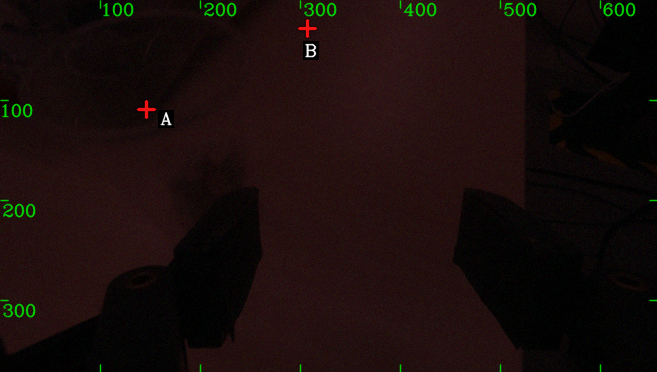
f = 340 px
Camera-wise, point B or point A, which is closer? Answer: point A
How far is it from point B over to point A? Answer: 163 mm
